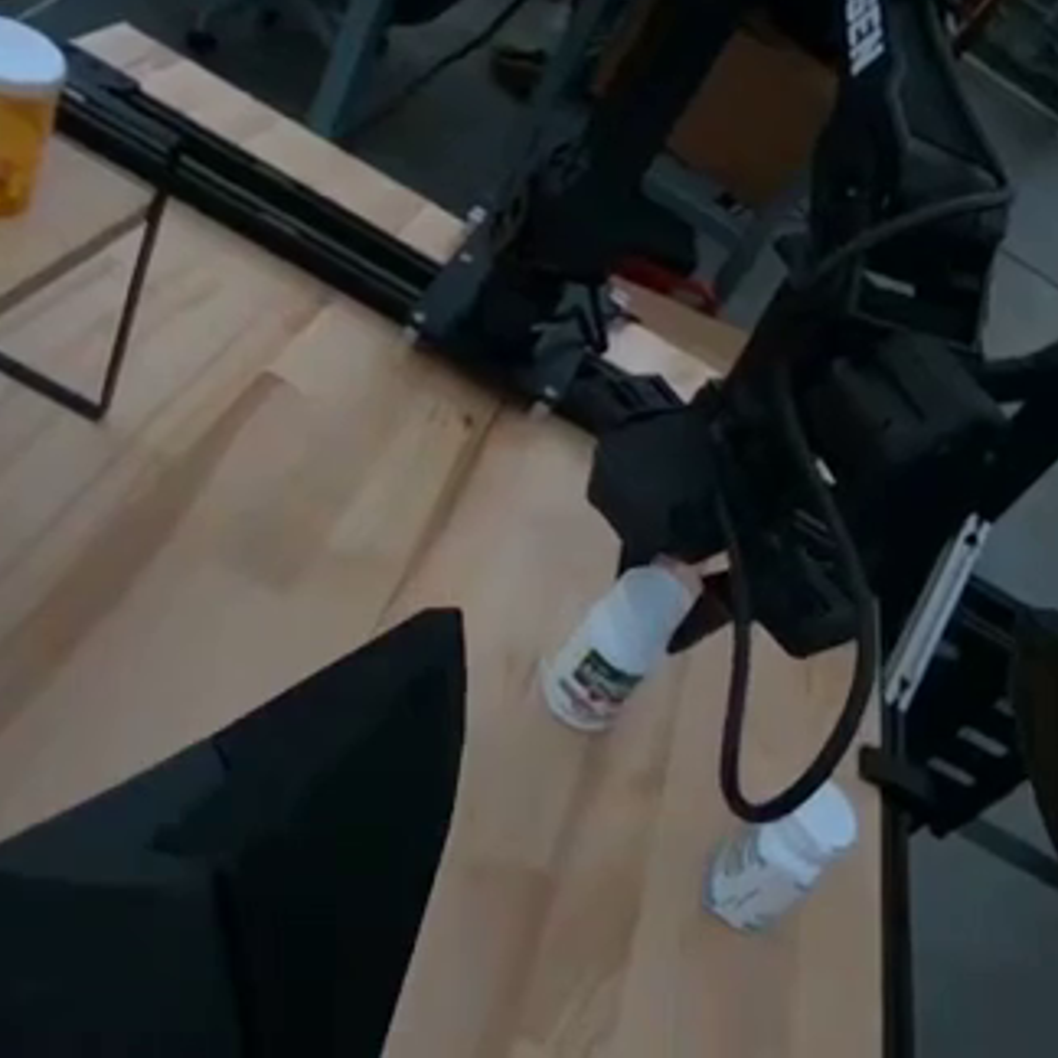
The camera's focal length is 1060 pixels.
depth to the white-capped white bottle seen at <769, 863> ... 52.6 cm
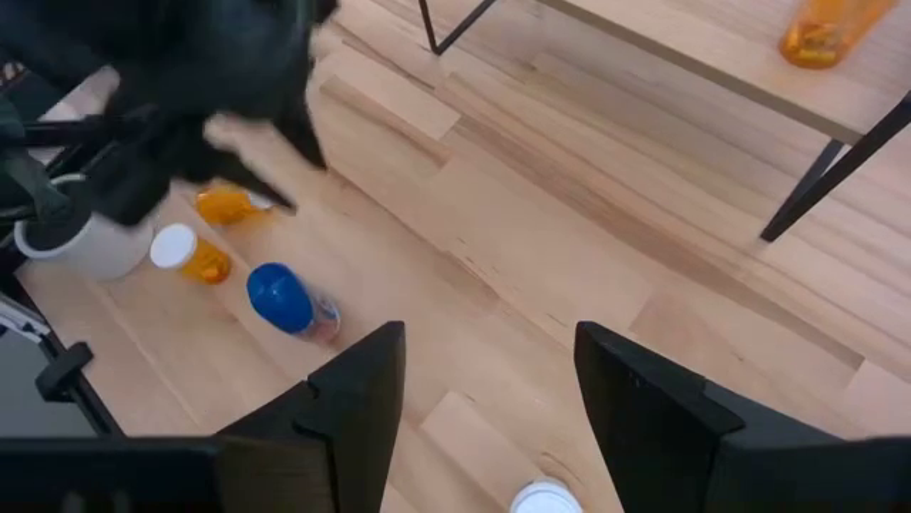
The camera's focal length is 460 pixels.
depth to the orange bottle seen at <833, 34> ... 27.1 cm
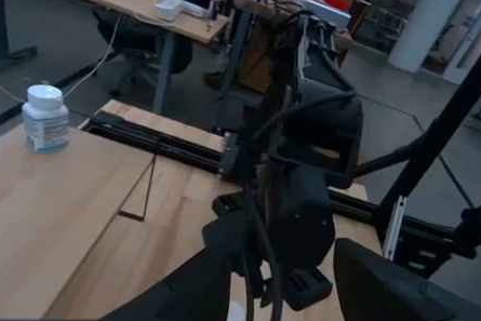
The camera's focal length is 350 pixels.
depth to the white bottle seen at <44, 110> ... 45.6 cm
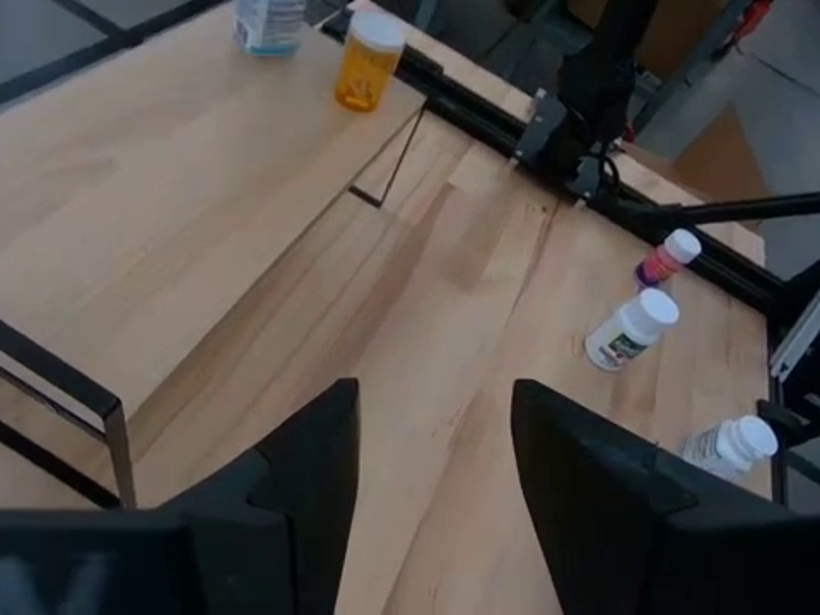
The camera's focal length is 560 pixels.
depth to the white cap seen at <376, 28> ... 42.5 cm
